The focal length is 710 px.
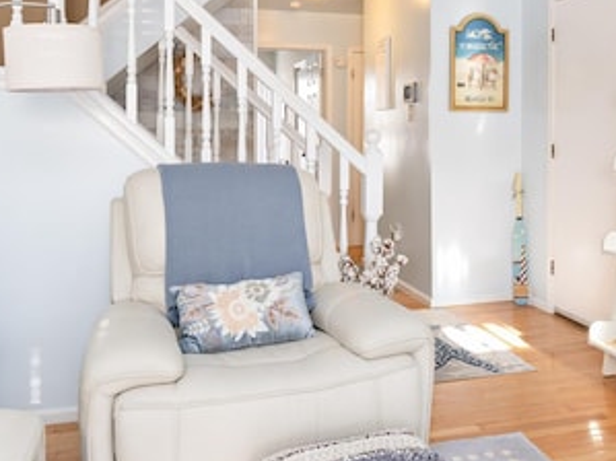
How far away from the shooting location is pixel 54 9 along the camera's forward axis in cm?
268

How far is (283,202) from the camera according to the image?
8.65 ft

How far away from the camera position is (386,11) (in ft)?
18.0

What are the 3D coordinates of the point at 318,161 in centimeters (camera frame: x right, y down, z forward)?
(6, -35, 358)

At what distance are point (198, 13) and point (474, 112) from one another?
2327mm

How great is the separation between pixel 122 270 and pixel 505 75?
314 cm

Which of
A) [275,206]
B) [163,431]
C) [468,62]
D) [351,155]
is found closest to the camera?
[163,431]

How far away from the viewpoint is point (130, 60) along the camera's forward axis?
3.05 metres

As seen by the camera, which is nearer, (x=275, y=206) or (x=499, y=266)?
(x=275, y=206)

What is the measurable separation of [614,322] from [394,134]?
2.61 m

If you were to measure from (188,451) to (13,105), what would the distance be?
166cm

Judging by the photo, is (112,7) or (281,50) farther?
(281,50)

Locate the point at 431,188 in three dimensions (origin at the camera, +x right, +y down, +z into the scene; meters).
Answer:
(0.83, -0.29, 4.67)

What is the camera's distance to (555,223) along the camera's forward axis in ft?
14.4

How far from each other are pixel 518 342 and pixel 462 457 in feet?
4.95

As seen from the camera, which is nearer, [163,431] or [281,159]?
[163,431]

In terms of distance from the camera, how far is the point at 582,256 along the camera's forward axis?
4.14m

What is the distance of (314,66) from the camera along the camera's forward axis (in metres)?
7.06

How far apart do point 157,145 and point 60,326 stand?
83cm

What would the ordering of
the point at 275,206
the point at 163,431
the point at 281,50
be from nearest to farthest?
the point at 163,431 → the point at 275,206 → the point at 281,50

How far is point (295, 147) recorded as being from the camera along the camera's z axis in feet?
13.8

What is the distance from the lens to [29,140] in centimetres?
292

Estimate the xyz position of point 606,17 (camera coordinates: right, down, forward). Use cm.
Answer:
(167, -119, 371)
